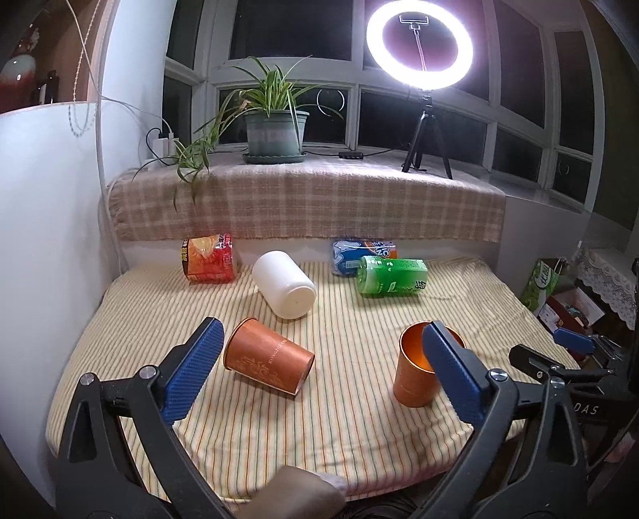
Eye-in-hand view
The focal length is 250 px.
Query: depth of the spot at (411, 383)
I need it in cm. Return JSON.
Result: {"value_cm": 20.8}
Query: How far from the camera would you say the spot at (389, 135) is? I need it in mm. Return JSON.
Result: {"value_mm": 1122}
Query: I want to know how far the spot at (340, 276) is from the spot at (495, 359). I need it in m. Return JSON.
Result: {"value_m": 0.323}
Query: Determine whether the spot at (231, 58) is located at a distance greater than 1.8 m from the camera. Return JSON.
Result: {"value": false}
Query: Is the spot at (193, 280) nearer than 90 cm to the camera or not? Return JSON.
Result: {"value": true}
